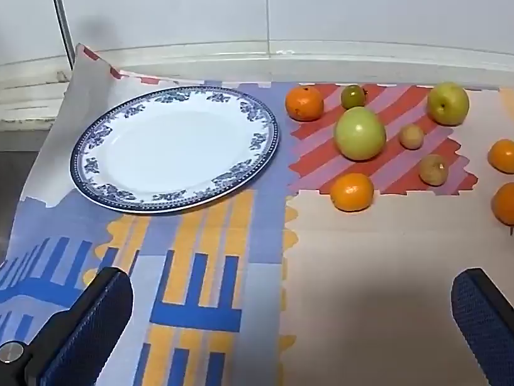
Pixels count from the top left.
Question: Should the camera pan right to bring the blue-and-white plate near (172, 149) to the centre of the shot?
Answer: no

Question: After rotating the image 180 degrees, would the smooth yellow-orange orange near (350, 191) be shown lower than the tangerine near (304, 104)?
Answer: no

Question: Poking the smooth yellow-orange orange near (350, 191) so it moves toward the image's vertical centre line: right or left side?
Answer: right

